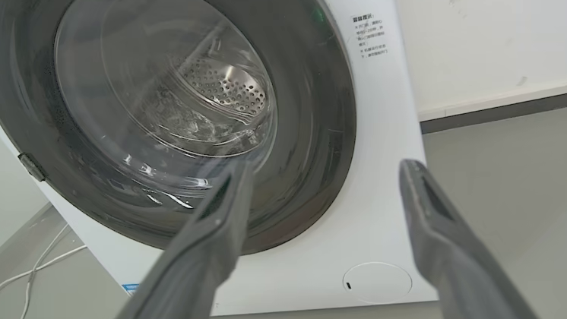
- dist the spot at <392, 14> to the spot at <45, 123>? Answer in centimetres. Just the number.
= 49
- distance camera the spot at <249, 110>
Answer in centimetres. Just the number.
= 55
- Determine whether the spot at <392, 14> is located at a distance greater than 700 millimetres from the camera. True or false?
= false
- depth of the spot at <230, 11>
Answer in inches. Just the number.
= 15
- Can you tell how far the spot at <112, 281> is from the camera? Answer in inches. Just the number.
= 41
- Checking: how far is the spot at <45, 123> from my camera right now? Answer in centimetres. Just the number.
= 55
